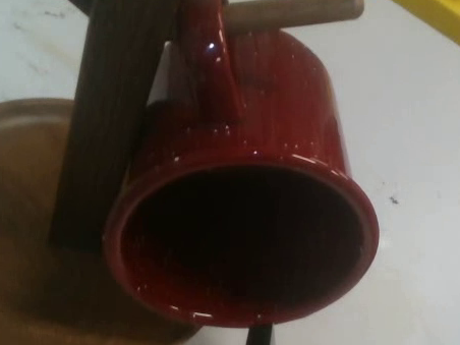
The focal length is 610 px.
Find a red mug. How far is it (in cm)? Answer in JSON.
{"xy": [241, 225], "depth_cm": 29.4}
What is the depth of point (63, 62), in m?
0.354
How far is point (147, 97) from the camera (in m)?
0.206
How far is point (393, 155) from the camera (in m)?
0.437
